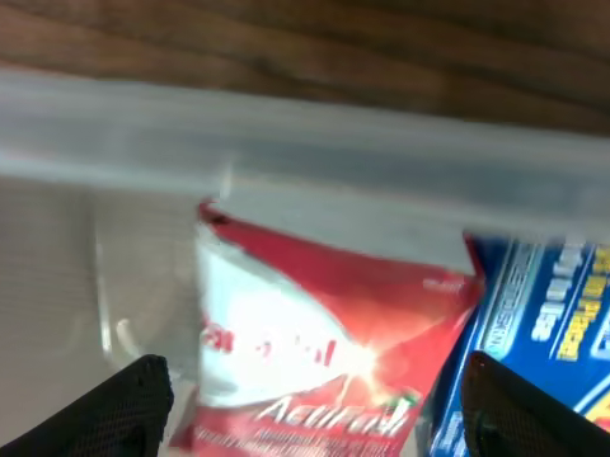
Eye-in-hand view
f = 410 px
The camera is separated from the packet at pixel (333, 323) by 9.6 cm.
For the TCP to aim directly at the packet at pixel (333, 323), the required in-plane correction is 0.8 cm to the right and 1.0 cm up.
